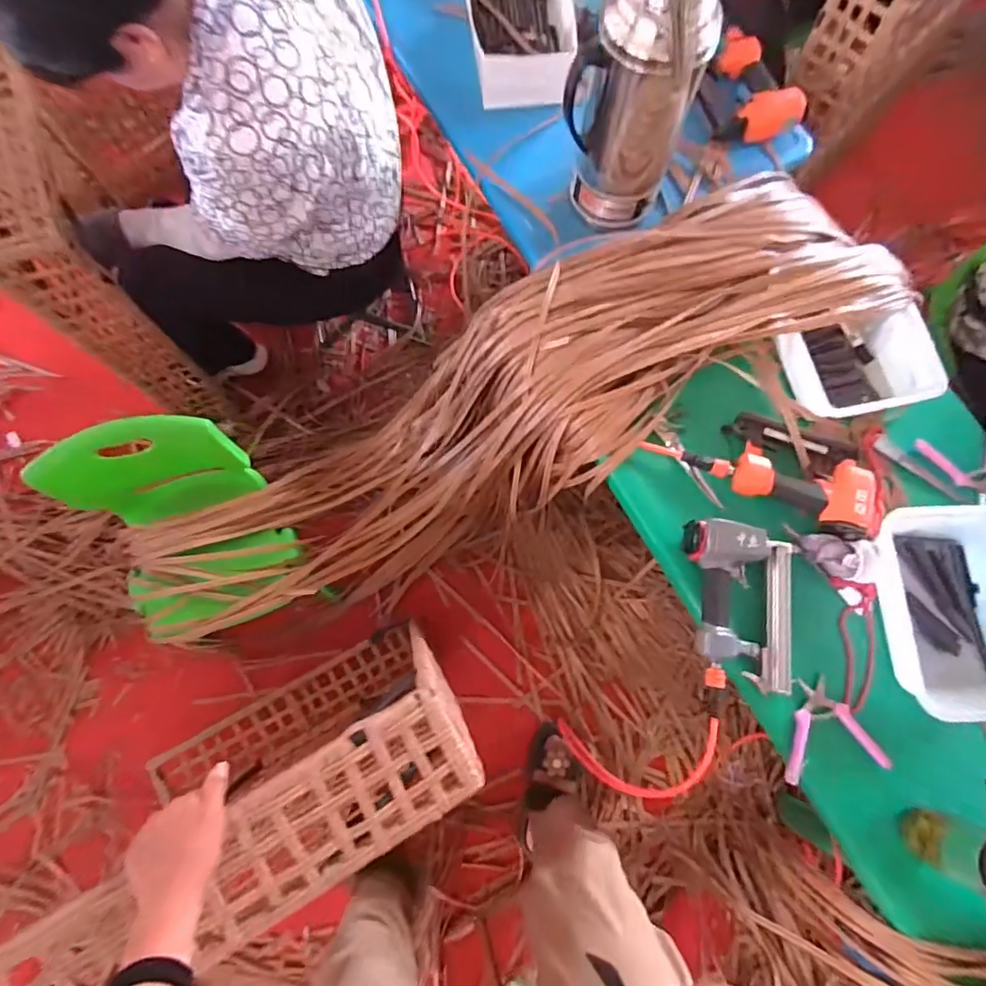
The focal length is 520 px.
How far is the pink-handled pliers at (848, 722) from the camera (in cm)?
71.9
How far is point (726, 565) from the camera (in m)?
0.71
